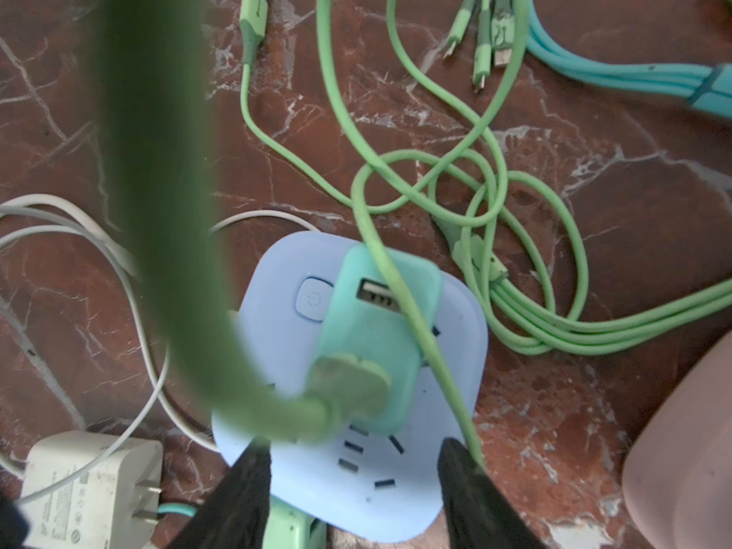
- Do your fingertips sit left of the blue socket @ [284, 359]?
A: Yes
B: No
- B
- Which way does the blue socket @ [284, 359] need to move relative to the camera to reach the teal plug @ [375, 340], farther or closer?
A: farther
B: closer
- B
